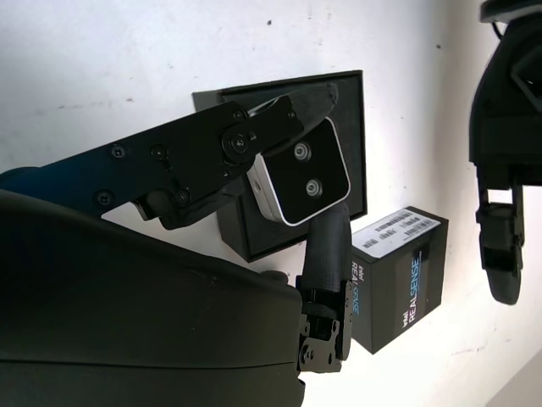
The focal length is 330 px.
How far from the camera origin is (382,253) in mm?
239

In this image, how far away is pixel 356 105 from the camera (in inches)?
7.26

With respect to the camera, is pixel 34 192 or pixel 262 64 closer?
pixel 34 192

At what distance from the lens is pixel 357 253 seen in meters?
0.24

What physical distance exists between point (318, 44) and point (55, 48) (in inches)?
5.48

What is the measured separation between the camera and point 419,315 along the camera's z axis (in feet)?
0.91

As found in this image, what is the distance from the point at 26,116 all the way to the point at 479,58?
0.33 meters

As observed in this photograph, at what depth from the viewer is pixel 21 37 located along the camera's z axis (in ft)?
0.44

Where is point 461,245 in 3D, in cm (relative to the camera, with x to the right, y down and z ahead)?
(19.6, 4.4, 35.5)

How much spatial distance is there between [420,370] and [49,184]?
0.43 meters

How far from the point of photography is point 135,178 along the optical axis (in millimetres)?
73

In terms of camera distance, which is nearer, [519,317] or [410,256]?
[410,256]

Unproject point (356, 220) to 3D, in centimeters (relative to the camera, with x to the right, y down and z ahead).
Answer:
(6.3, 1.3, 26.6)

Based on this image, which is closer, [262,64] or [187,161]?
[187,161]

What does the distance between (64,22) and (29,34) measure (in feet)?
0.05

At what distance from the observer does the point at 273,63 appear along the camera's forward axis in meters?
0.19

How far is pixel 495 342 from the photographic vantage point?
47.9 cm

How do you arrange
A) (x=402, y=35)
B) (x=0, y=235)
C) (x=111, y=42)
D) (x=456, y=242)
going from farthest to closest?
(x=456, y=242) → (x=402, y=35) → (x=111, y=42) → (x=0, y=235)

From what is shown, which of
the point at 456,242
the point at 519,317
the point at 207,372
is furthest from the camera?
the point at 519,317

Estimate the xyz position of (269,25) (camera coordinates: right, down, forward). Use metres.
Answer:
(-0.005, -0.100, 0.186)

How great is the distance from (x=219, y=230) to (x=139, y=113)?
0.259ft

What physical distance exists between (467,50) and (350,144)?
0.570ft

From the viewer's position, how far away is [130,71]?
158 mm
